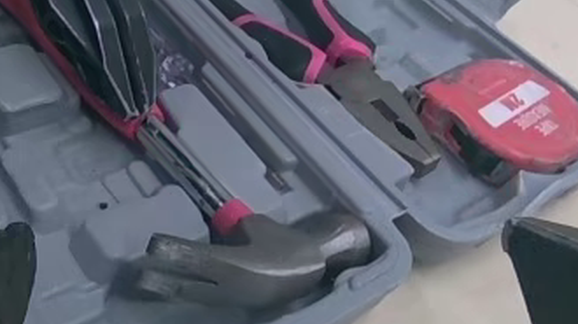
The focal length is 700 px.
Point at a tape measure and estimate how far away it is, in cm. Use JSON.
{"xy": [503, 116], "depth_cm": 27.1}
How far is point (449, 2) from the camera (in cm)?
33.6
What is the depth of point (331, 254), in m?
0.212
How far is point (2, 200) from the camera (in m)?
0.212
